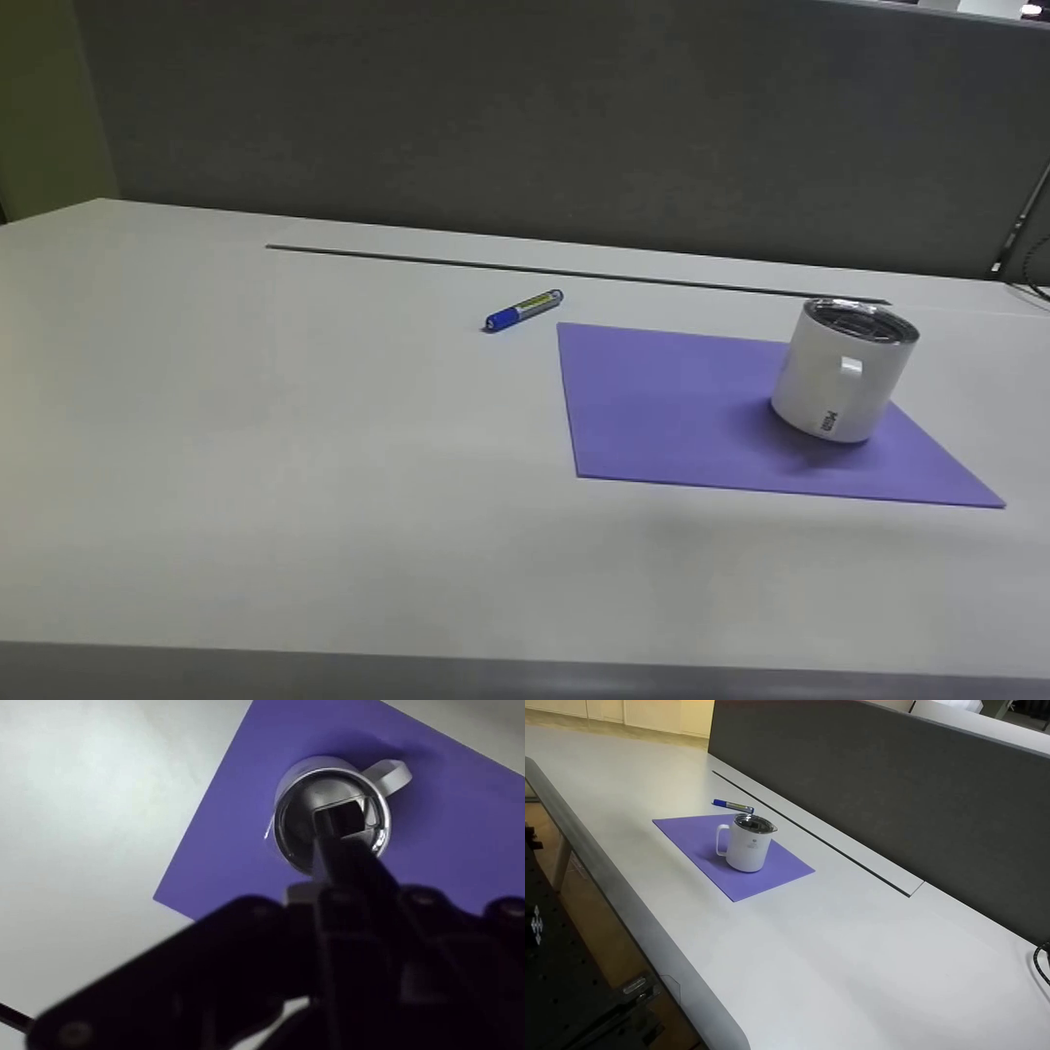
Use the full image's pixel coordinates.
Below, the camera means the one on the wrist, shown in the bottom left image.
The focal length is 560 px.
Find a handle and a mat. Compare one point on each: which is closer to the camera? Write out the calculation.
Handle: at (391, 776), depth: about 41.6 cm
Mat: at (249, 763), depth: about 50.4 cm
Depths: 41.6 < 50.4
Closer to the camera: handle
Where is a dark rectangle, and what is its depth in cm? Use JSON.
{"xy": [341, 818], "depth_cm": 41.3}
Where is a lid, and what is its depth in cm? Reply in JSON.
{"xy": [297, 814], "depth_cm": 41.7}
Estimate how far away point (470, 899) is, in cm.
51.4
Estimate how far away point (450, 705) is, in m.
0.48
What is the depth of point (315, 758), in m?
0.47
